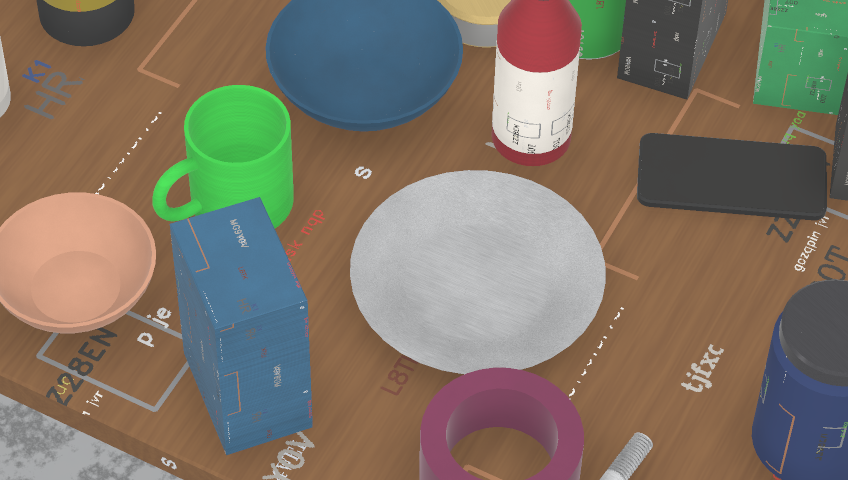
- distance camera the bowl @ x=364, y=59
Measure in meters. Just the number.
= 1.91
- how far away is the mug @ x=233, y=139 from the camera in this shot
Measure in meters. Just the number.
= 1.83
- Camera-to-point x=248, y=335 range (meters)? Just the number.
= 1.59
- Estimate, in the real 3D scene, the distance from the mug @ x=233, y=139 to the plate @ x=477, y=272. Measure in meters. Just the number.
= 0.21
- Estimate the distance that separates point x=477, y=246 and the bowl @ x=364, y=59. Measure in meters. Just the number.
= 0.20
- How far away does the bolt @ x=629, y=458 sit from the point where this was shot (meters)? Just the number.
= 1.67
